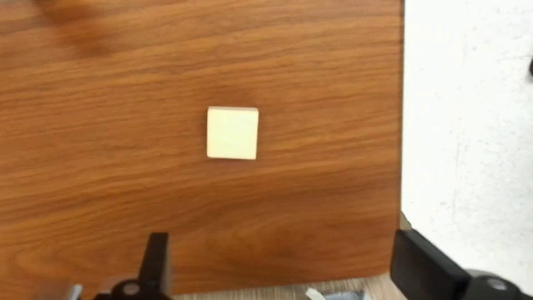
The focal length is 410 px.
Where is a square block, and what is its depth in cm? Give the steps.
Position in the image: (232, 121)
Opposite edges: (231, 158), (233, 107)
Size in pixels = sqrt((233 - 231)^2 + (158 - 107)^2) = 51 px
True size ≈ 3.2 cm
Depth = focal length * true size / size in pixels = 410 * 3.2 / 51 = 25.7 cm
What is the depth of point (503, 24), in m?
0.952
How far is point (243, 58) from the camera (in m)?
0.251
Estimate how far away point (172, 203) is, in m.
0.285
